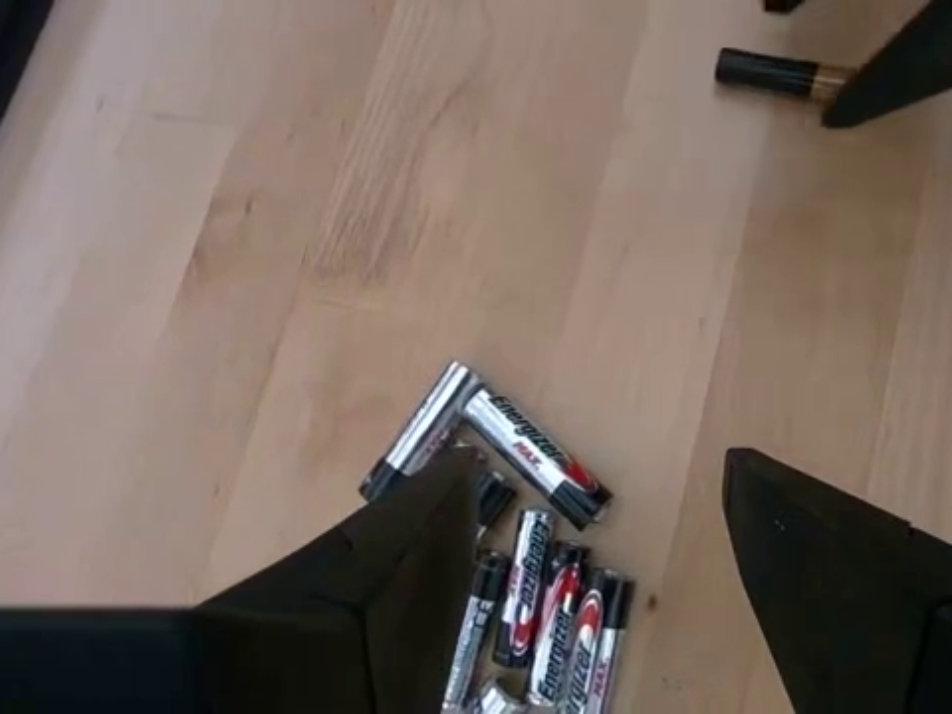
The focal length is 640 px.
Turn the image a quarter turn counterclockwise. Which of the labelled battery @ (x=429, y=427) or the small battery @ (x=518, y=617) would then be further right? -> the small battery
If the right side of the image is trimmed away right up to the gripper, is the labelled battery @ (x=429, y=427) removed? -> no
